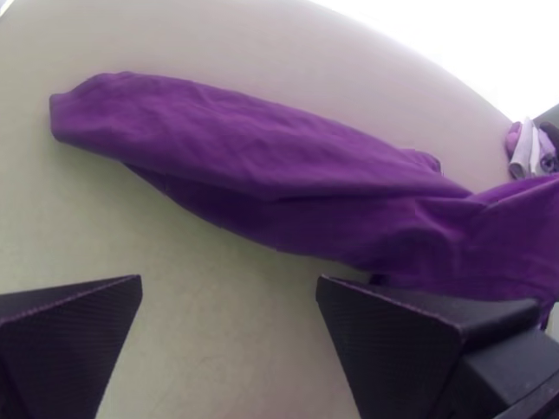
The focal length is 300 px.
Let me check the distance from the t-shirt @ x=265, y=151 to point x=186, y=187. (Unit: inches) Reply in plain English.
The t-shirt @ x=265, y=151 and point x=186, y=187 are 2.5 inches apart.
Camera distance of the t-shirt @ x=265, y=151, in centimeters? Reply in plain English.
From the viewpoint of this photo, the t-shirt @ x=265, y=151 is 20.5 centimeters away.
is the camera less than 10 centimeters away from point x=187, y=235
Nope.
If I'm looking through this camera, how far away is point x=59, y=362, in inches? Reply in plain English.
The distance from the camera to point x=59, y=362 is 1.9 inches.
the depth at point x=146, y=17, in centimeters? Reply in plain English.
The estimated depth of point x=146, y=17 from the camera is 26.9 centimeters.
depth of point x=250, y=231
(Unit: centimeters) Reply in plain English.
From where the picture was taken, point x=250, y=231 is about 22.1 centimeters away.
